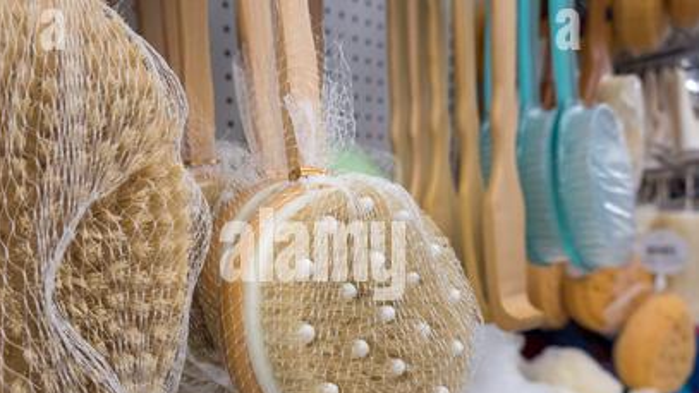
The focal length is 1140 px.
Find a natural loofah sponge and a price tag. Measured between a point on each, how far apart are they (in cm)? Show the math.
Natural loofah sponge: pixel (656, 345), depth: about 127.2 cm
Price tag: pixel (663, 253), depth: about 135.6 cm
Difference in the image plane: about 11.0 cm
Depth difference = 135.6 - 127.2 = 8.4 cm
Straight-line distance = sqrt(difference in the image plane^2 + depth difference^2) = sqrt(11.0^2 + 8.4^2) = 13.8 cm
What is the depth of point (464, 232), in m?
1.010
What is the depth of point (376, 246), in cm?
78.9
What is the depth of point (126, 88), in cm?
71.5
